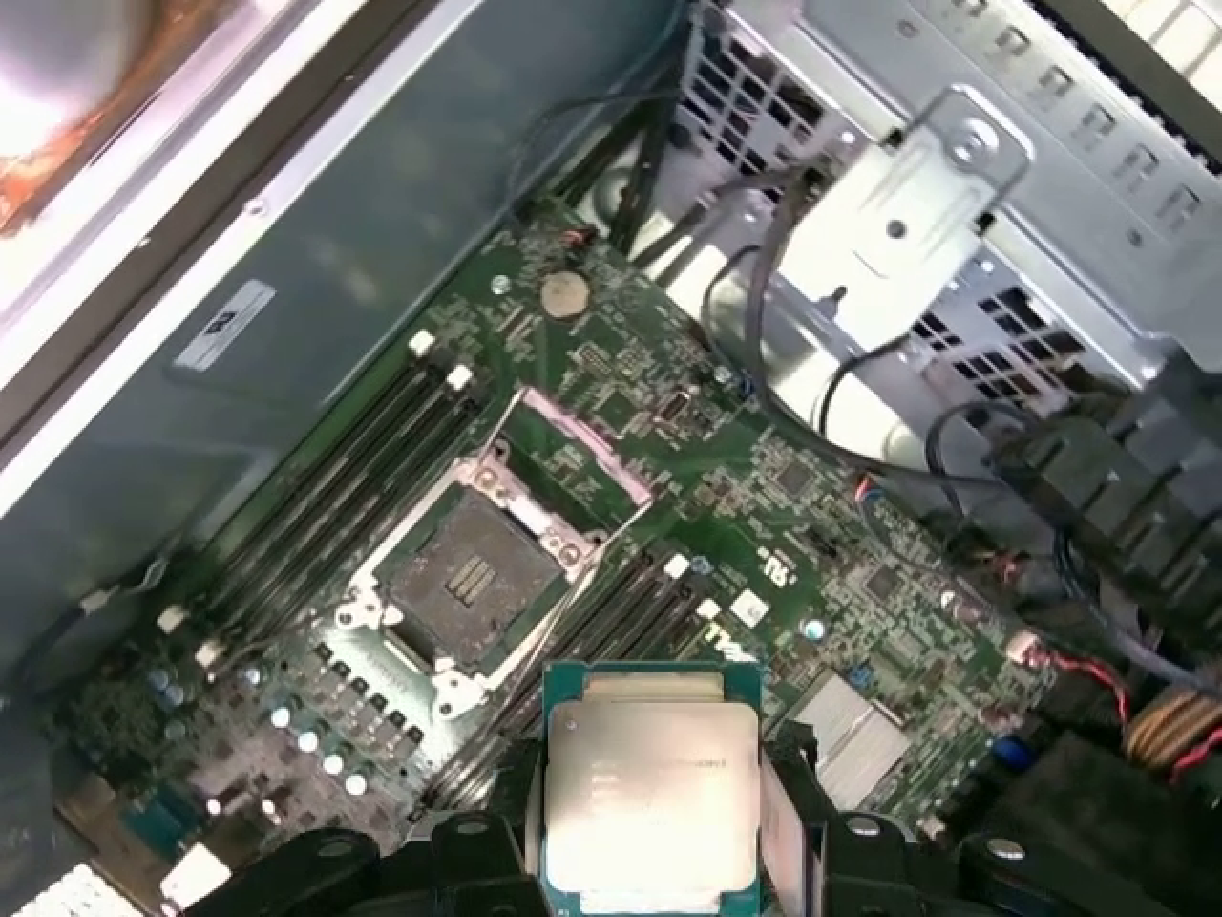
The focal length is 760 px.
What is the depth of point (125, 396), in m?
0.174
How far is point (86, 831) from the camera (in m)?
0.283
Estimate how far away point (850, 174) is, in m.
0.241
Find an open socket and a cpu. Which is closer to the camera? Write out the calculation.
Open socket: at (468, 574), depth ≈ 31.4 cm
Cpu: at (650, 776), depth ≈ 15.0 cm
Comparison: 15.0 < 31.4
Closer to the camera: cpu
